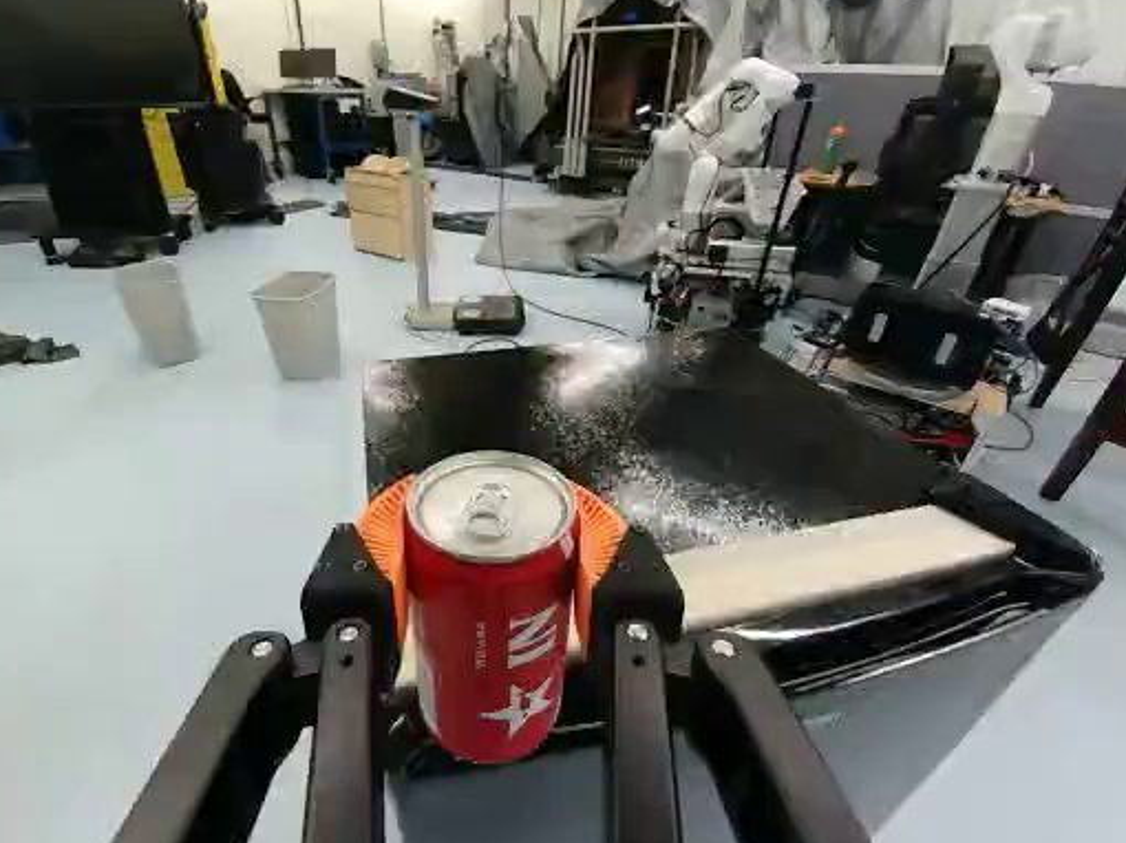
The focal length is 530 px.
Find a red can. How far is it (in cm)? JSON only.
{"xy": [489, 526], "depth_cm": 16.6}
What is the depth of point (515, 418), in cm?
50.8
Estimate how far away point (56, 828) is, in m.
0.869
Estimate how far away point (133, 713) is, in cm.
104.1
